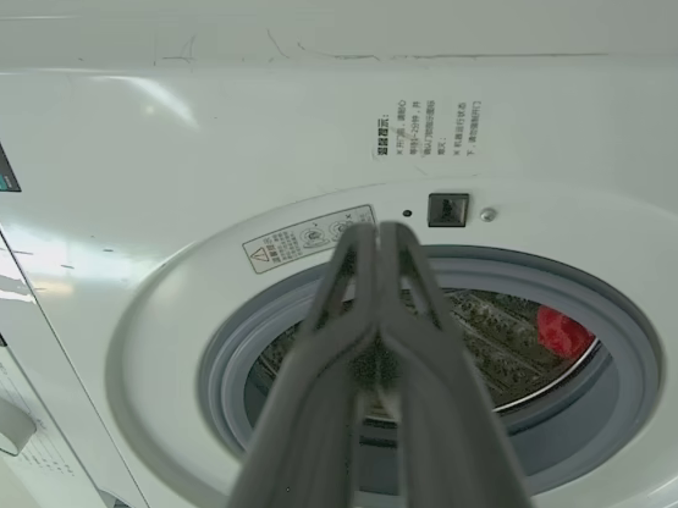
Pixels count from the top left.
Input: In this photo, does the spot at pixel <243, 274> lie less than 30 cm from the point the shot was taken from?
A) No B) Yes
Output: A
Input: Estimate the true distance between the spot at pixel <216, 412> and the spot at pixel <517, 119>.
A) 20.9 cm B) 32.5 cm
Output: B
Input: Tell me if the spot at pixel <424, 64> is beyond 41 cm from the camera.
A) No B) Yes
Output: A
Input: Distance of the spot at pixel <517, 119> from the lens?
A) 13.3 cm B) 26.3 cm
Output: B
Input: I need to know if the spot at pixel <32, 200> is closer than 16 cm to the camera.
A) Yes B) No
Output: B
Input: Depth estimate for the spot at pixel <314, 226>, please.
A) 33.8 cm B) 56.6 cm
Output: A
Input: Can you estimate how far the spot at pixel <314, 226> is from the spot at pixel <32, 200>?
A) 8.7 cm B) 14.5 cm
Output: B
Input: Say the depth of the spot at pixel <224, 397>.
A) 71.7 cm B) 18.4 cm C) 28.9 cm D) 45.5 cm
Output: D
